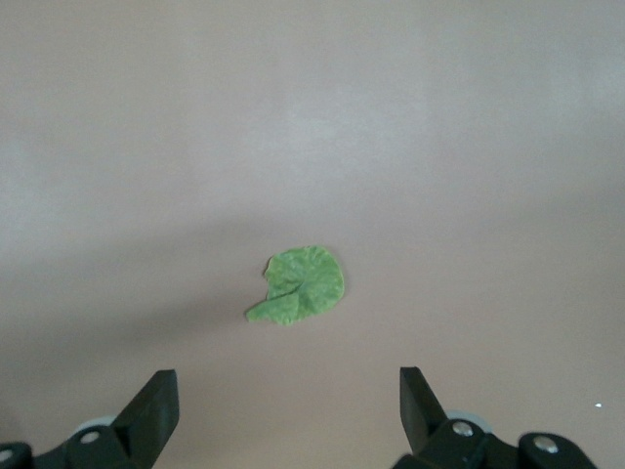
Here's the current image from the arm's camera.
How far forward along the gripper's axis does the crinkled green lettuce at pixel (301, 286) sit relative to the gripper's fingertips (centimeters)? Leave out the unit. 37.8
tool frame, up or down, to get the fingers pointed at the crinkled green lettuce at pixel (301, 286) down
